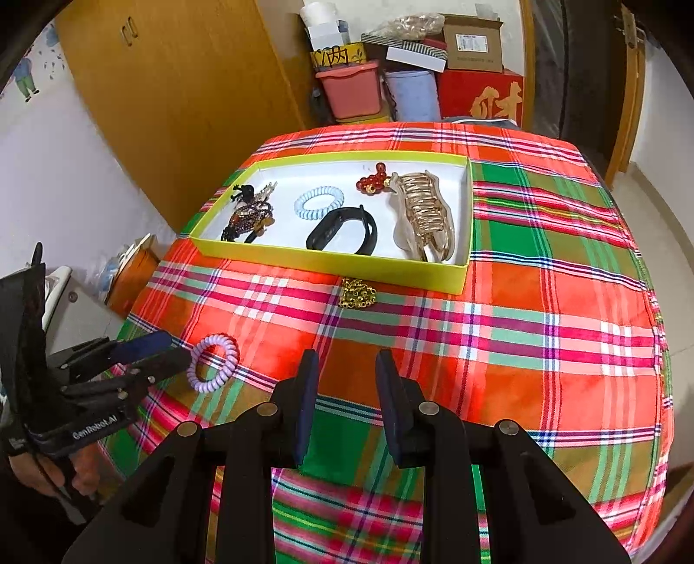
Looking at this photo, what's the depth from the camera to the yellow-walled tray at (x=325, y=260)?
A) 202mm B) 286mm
A
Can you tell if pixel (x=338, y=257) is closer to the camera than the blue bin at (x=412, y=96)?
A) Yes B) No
A
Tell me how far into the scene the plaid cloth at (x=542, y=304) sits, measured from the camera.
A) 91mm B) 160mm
B
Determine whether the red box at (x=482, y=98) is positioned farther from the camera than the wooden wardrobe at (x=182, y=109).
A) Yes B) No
A
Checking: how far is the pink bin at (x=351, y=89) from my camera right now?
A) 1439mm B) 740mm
B
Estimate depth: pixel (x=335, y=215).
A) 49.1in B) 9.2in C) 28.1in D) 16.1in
B
